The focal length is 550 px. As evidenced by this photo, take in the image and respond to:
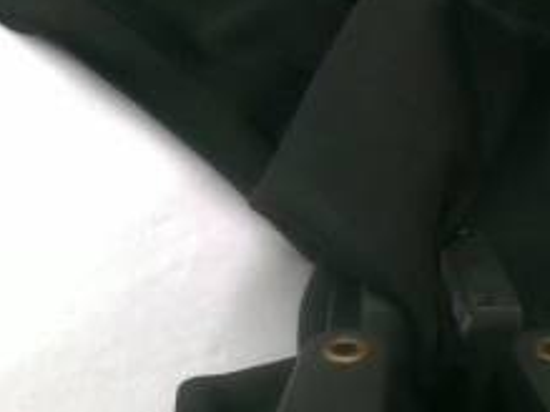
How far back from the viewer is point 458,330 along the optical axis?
0.082 meters

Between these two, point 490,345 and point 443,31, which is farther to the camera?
point 443,31

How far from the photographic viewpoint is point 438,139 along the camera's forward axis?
0.357 ft

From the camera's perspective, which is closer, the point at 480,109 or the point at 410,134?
the point at 410,134

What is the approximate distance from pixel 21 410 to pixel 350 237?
77 mm

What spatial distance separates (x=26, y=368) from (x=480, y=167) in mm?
112

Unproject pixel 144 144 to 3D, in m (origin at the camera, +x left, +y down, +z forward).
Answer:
(0.033, -0.016, 0.152)

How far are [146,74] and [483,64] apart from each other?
8.9 cm

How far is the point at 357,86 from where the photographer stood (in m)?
0.114

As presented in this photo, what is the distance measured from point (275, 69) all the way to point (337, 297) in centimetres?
8.7

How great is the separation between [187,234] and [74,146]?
1.48 inches

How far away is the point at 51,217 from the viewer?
13.9cm

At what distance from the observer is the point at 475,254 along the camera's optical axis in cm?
9.2

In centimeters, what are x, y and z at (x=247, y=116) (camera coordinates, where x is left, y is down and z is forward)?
(0.6, -2.3, 14.8)

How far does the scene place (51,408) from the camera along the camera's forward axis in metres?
0.118

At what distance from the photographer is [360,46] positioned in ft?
0.407

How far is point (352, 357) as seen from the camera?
6.6 centimetres

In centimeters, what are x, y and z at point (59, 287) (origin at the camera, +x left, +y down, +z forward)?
(4.8, 1.9, 13.1)

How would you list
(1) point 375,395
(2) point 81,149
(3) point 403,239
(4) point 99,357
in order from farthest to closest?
(2) point 81,149 → (4) point 99,357 → (3) point 403,239 → (1) point 375,395

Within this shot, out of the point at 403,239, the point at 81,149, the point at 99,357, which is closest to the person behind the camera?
the point at 403,239

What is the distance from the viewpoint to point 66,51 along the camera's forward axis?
0.527 feet

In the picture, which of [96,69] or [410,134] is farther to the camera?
[96,69]
